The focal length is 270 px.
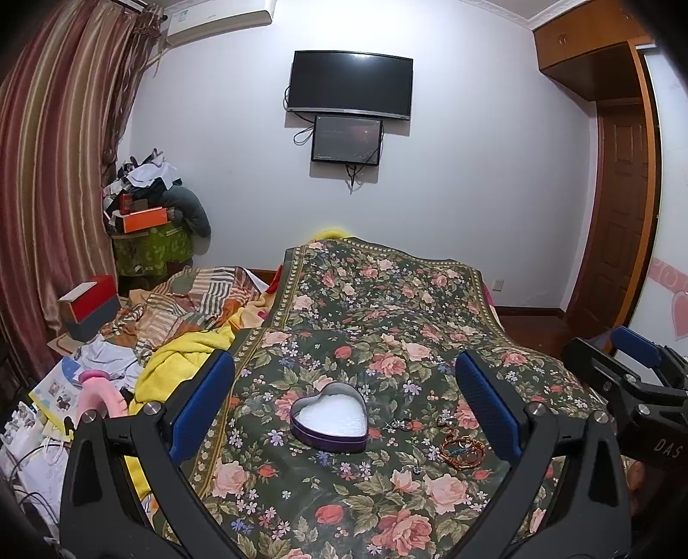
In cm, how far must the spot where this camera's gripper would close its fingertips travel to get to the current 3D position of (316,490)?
19.4

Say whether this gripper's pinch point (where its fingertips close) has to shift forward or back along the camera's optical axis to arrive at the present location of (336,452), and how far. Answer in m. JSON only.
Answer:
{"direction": "forward", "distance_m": 0.127}

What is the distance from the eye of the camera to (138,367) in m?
0.462

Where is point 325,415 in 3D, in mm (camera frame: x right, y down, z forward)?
(-24, 167, 287)

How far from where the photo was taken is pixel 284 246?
1.621 meters

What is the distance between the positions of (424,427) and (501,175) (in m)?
1.684

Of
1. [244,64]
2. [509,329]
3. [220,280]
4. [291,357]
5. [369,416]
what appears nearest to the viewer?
[369,416]

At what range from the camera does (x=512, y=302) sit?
176.9cm

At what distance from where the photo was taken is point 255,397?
312 millimetres

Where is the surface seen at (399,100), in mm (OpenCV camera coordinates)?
(308, -1002, 1237)

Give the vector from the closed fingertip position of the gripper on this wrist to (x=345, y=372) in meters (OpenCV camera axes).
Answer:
(0.000, 0.109, 0.251)

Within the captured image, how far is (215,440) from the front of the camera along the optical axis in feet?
0.863

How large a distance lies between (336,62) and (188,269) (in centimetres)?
137.5

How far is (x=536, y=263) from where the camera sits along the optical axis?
64.54 inches

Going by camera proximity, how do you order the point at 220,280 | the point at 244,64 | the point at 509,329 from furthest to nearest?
the point at 509,329 > the point at 244,64 > the point at 220,280

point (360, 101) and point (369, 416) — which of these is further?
point (360, 101)

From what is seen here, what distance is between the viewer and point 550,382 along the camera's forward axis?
1.032ft

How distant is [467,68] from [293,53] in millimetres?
1108

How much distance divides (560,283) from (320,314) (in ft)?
7.089

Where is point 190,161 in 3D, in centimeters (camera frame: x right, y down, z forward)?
(-101.2, -75.5, 139.2)

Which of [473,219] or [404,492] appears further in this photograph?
[473,219]

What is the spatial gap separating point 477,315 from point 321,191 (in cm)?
110.7

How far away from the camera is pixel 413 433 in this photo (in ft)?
0.970

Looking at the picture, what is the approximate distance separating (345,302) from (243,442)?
1.666 ft

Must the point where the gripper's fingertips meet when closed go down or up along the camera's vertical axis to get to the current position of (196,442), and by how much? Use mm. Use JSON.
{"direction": "down", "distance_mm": 22}

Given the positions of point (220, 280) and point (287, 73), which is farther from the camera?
point (287, 73)

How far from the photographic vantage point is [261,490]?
0.646ft
